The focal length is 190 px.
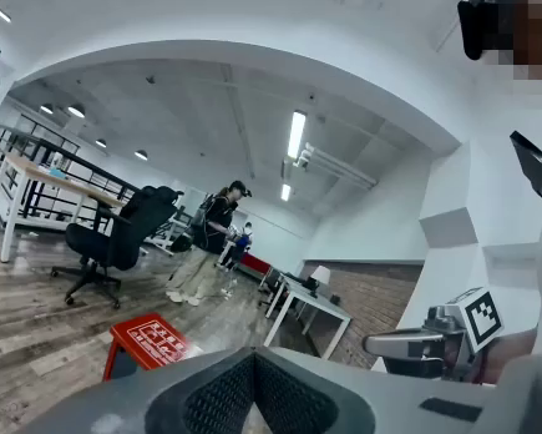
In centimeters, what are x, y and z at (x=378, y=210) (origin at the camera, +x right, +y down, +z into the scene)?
(153.7, -14.1, 260.8)

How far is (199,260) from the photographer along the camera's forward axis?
2.075 meters

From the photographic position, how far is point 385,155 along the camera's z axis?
2.844m

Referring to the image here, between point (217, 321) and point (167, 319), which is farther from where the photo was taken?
point (217, 321)

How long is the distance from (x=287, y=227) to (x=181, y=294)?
4.529 m

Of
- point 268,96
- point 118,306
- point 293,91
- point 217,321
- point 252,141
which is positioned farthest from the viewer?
point 252,141

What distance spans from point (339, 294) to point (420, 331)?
2681mm

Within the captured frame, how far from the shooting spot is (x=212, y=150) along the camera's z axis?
18.923ft

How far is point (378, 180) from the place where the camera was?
3.123 m

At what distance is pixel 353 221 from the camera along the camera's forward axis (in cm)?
335.4

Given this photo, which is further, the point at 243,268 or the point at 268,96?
the point at 243,268

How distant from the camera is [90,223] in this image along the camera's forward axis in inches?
87.97

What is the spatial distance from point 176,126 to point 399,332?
6.222 metres

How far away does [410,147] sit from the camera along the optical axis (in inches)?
93.90

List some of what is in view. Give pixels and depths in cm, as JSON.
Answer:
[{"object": "red box", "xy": [151, 342], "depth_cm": 42.2}]

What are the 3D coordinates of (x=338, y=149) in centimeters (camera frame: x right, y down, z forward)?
(123.4, -127.1, 345.7)

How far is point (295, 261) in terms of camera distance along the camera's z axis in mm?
5719

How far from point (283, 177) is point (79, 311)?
4.514 meters
